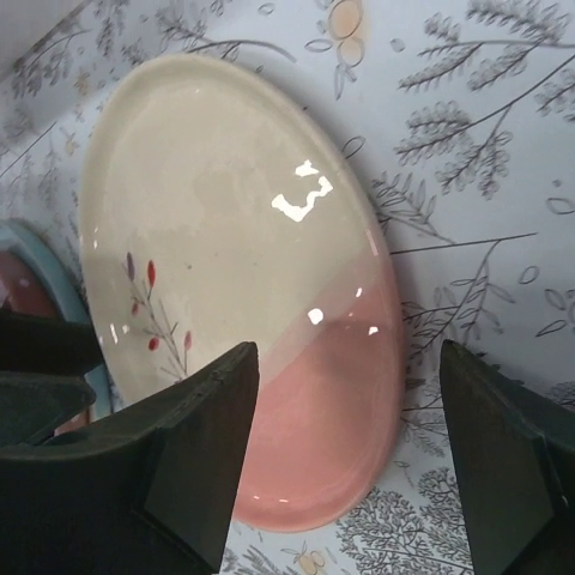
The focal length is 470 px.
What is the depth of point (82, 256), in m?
0.27
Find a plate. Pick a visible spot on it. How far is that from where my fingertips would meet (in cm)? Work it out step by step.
Where the fingertips would meet: pixel (348, 353), depth ≈ 14.9 cm
Plate: pixel (230, 232), depth ≈ 19.3 cm
Ahead = object depth − fingertip depth = 19.3 − 14.9 = 4.4 cm
Right of the fingertips ≈ -4.9 cm
Down from the fingertips ≈ -4.4 cm
Straight-line distance = √(ahead² + right² + down²) = √(4.4² + (-4.9)² + (-4.4)²) = 7.9 cm
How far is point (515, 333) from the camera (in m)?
0.14
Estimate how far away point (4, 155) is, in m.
0.33
